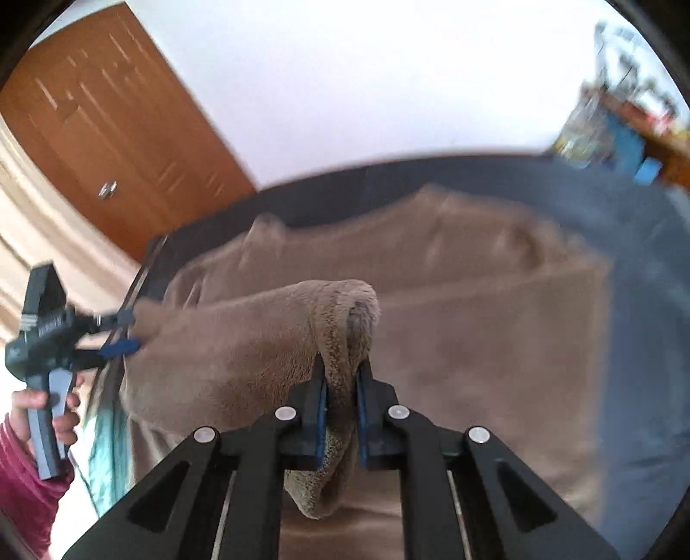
- Which one is farther, camera-wise: point [449, 342] or point [310, 506]? Reply in plain English.
- It's point [449, 342].
- Which one is farther, camera-wise: the brown garment near [431, 344] or point [270, 205]? Reply in plain English.
- It's point [270, 205].
- Which one is farther, camera-wise: point [292, 184] or point [212, 102]? Reply in plain English.
- It's point [212, 102].
